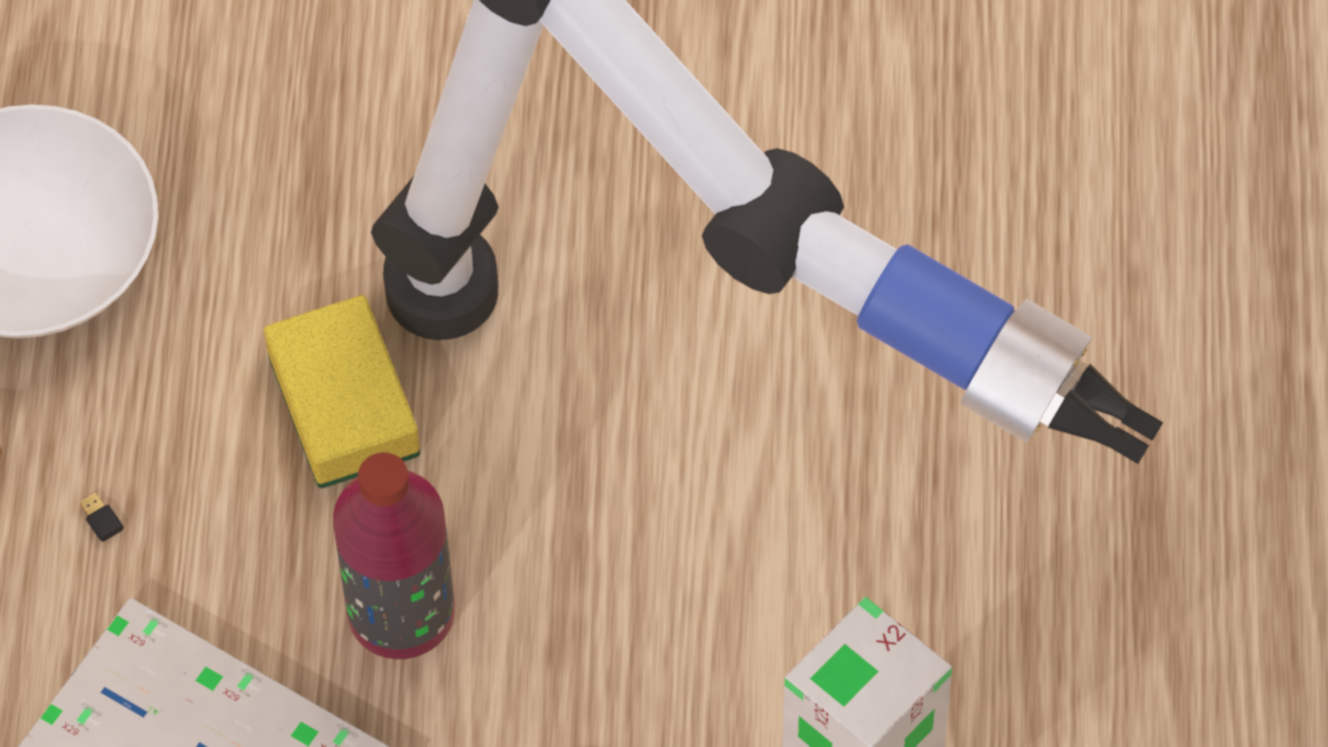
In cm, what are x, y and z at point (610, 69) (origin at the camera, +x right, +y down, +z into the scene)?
(-3.0, -17.1, 273.2)

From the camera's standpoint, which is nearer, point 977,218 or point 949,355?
point 949,355

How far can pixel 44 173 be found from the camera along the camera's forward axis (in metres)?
3.22

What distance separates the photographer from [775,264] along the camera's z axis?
2.74 meters

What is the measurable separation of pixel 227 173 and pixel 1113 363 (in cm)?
60.1

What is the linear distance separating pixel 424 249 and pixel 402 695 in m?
0.28

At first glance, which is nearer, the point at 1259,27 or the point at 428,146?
the point at 428,146

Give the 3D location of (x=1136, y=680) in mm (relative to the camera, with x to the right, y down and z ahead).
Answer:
(297, 192, 3048)

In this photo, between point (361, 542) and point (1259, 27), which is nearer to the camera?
point (361, 542)

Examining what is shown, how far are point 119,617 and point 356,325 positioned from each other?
0.25m

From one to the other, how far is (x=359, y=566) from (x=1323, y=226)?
0.70m

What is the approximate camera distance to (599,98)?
3.26 m

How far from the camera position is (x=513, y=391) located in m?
3.15

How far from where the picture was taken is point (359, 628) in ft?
9.99

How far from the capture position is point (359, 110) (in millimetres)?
3255

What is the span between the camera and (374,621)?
9.900 feet

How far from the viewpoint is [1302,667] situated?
3.05 meters
